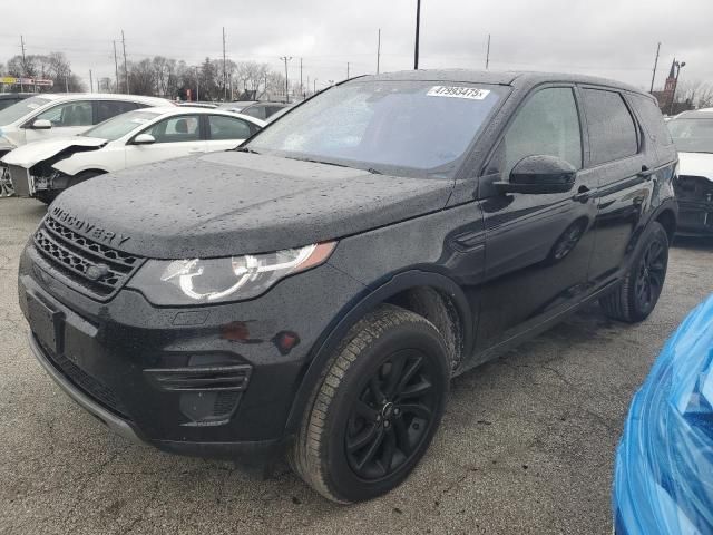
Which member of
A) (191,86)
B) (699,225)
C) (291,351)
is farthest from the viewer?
(191,86)

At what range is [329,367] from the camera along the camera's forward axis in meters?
2.04

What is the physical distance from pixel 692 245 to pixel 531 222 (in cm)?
593

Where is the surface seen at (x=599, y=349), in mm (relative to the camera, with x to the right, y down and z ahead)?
(1674, 563, 4008)

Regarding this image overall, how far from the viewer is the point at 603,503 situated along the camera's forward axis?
2391 mm

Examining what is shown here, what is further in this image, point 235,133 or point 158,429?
point 235,133

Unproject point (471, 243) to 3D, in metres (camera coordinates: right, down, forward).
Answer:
(0.50, -0.10, 2.50)

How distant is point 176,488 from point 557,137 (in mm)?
2567

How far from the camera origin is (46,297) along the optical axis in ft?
7.18

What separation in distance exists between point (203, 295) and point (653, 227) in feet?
11.7

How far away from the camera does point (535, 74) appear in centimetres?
313

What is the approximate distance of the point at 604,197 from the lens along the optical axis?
11.2ft

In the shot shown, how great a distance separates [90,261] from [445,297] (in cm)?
140

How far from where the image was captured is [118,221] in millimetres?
2086

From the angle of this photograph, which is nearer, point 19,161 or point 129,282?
point 129,282

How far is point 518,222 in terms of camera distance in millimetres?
2754

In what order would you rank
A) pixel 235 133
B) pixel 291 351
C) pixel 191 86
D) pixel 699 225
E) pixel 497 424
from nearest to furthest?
pixel 291 351 < pixel 497 424 < pixel 699 225 < pixel 235 133 < pixel 191 86

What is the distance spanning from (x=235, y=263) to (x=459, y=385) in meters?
1.89

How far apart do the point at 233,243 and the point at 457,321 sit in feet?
3.79

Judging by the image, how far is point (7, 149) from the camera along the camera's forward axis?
29.8 ft

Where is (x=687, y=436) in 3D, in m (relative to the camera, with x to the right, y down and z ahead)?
(0.80, 0.41, 1.40)

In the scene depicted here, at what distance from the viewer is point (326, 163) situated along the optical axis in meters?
2.84

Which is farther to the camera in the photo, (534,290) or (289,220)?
(534,290)
